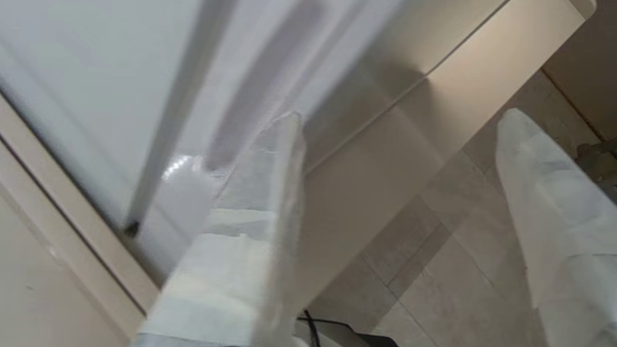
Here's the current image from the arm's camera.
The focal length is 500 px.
* **further back: the surface at (387, 196) or the surface at (444, 224):** surface at (444, 224)
* **camera proximity the surface at (42, 149) vs the surface at (454, 219):** surface at (42, 149)
* **the surface at (31, 322) camera distance (centimeters):** 34.5
* **depth to the surface at (602, 82) (centimeters):** 192.4
* **the surface at (112, 37) depth (centimeters):** 24.4
